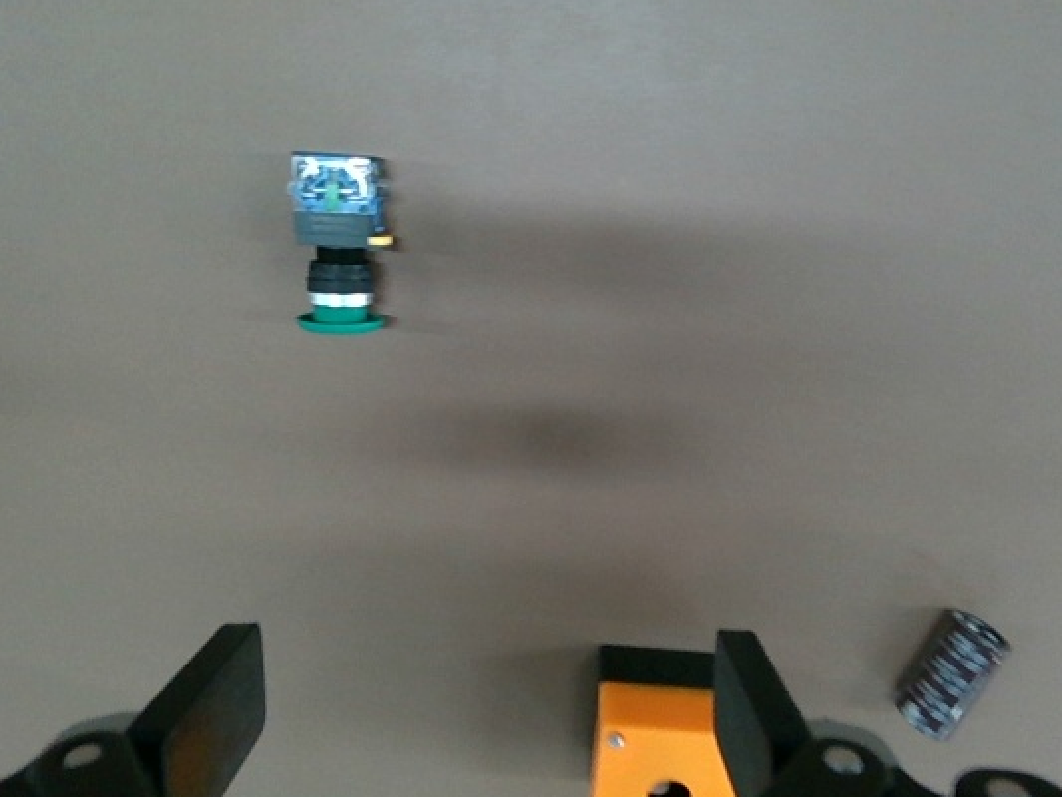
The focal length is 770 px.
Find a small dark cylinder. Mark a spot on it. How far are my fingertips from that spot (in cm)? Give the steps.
Where the fingertips would meet: at (496, 648), depth ≈ 16.4 cm
Small dark cylinder: at (951, 674), depth ≈ 39.2 cm
Forward = object depth - fingertip depth = 39.2 - 16.4 = 22.8 cm
Right of the fingertips ≈ 21.8 cm
Down from the fingertips ≈ 9.7 cm
Total distance = sqrt(forward^2 + right^2 + down^2) = sqrt(22.8^2 + 21.8^2 + 9.7^2) = 33.0 cm
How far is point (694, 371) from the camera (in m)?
0.37
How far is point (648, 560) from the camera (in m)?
0.40
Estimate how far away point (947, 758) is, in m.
0.43
